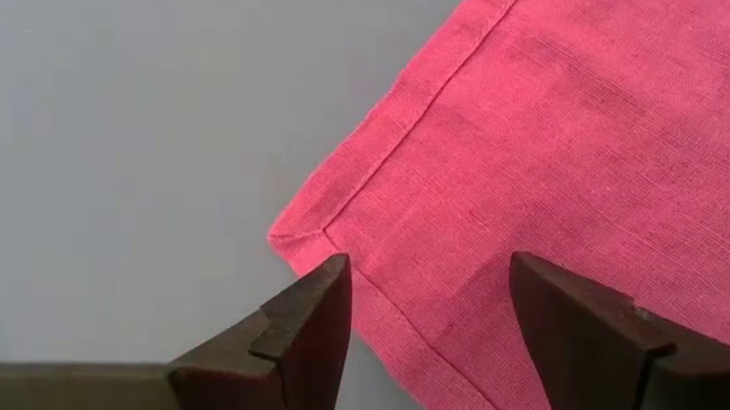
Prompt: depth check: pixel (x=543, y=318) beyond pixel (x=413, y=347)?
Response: No

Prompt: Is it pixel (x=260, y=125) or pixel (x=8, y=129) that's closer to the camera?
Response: Pixel (x=260, y=125)

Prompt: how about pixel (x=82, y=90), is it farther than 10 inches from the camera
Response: No

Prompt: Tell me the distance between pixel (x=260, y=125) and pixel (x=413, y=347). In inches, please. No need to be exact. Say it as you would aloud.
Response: Four inches

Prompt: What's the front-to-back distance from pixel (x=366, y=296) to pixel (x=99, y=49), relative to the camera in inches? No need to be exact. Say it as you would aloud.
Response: Two inches

